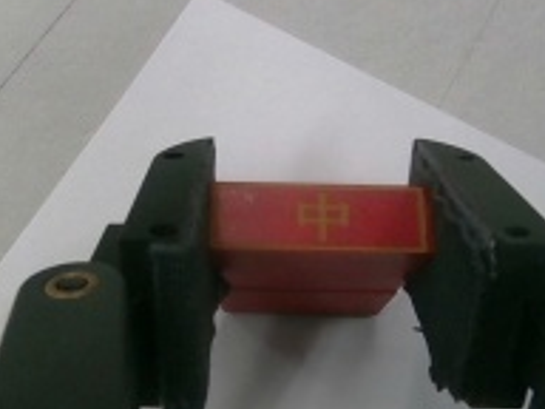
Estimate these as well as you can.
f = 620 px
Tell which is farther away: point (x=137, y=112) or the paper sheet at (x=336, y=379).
point (x=137, y=112)
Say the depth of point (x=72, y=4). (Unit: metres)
about 0.157 m
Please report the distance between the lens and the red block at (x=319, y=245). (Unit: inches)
about 3.8 in
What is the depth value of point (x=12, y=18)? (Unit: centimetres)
about 15.5 cm
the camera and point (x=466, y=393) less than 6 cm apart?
no
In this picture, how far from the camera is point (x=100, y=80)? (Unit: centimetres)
about 14.9 cm
